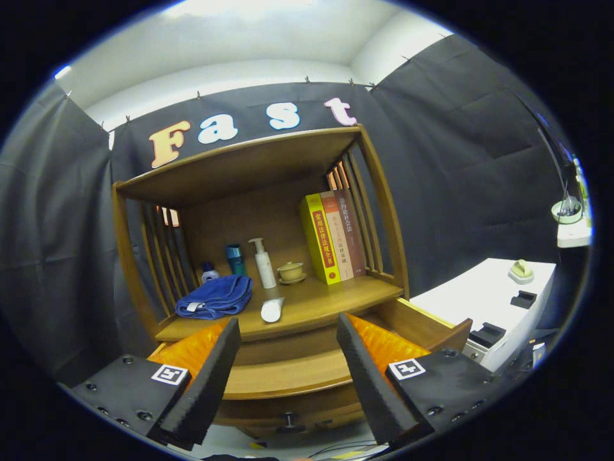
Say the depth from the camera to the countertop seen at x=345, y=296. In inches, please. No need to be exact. About 18 inches.
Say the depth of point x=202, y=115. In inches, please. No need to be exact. About 47 inches.
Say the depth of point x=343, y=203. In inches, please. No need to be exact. About 23 inches.
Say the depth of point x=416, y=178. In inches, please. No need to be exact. About 50 inches.
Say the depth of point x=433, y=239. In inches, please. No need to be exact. About 48 inches.
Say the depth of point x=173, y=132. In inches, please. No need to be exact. About 45 inches.
